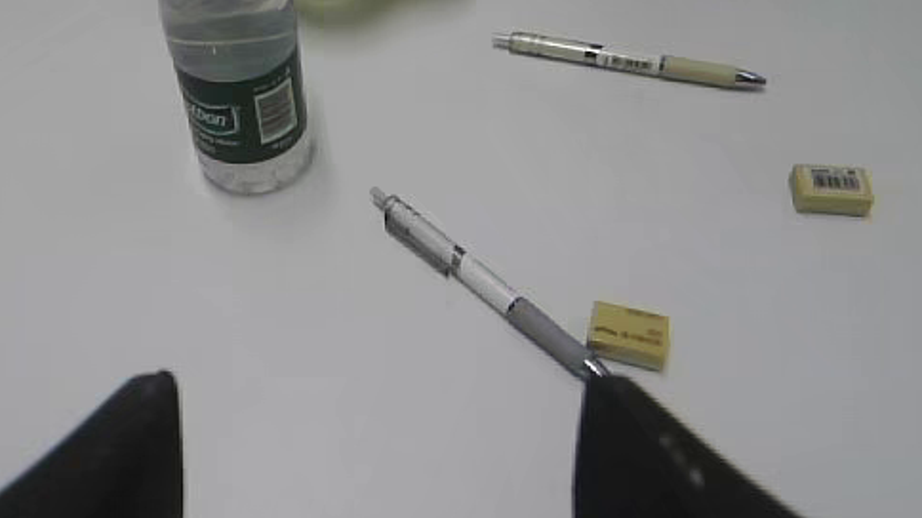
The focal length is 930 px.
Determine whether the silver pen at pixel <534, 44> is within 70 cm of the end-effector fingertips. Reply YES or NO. YES
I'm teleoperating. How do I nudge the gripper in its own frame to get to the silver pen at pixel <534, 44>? 9.6 cm right, 3.9 cm down, 42.5 cm forward
